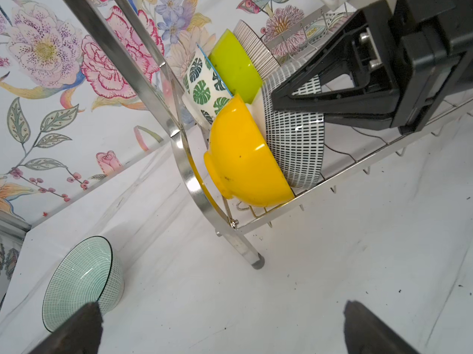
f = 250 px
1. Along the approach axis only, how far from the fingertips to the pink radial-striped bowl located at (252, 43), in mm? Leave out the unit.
250
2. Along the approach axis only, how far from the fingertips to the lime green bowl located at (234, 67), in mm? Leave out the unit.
247
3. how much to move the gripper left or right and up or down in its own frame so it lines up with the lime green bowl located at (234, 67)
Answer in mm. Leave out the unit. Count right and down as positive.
(17, -61)
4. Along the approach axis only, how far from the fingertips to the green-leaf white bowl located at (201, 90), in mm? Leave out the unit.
242
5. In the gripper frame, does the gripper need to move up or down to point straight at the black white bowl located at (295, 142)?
up
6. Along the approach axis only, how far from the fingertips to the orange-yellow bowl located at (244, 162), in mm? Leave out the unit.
128
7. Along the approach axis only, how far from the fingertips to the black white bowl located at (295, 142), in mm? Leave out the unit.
123
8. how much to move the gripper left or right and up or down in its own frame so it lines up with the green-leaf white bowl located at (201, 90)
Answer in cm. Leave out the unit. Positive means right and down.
(-2.1, -3.8)
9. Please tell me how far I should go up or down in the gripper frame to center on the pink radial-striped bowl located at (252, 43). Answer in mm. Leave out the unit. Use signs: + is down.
-84
